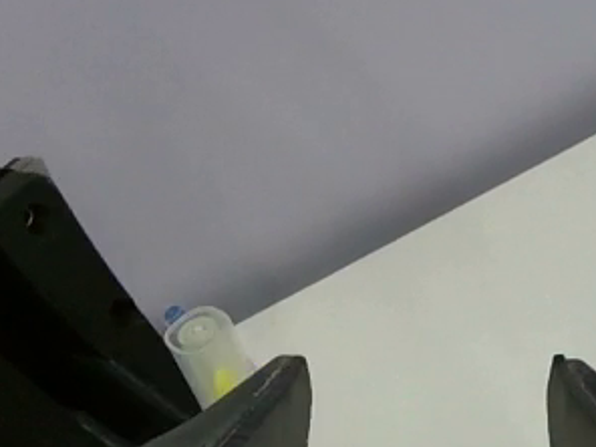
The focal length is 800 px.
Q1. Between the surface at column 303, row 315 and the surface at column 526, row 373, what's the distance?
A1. About 21.5 centimeters apart.

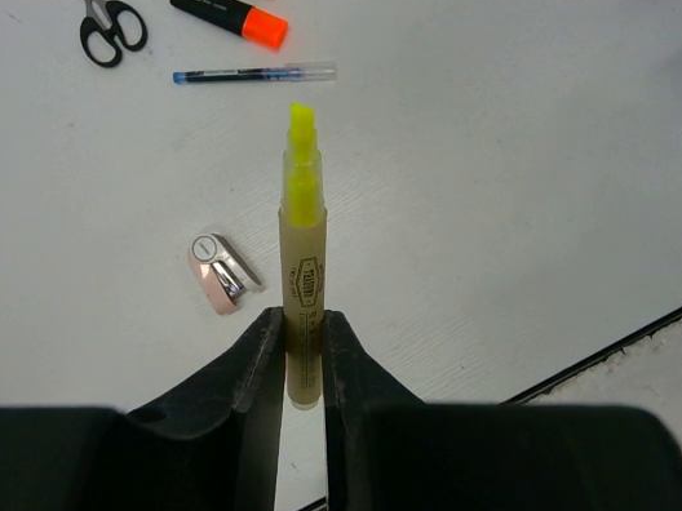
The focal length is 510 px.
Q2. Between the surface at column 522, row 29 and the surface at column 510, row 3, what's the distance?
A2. About 2.5 centimeters apart.

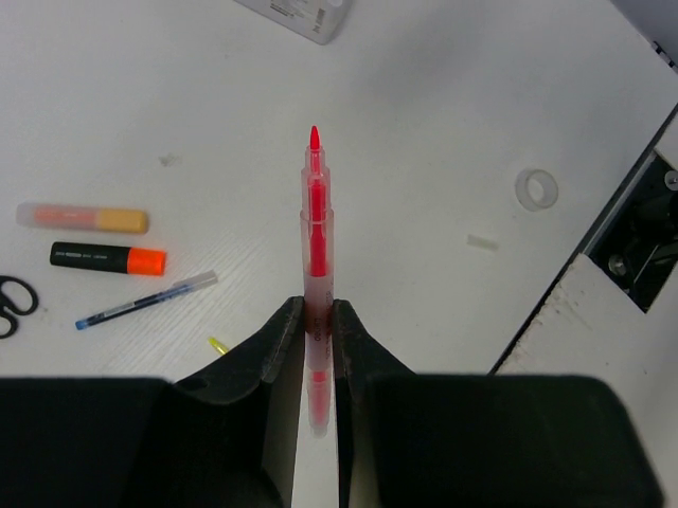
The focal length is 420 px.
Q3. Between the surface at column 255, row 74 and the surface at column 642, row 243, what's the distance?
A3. About 55.4 centimeters apart.

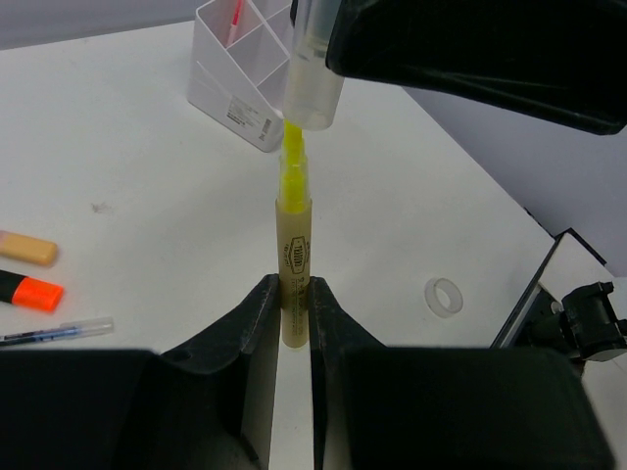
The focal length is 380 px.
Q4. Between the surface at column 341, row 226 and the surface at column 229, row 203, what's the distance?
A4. About 15.7 centimeters apart.

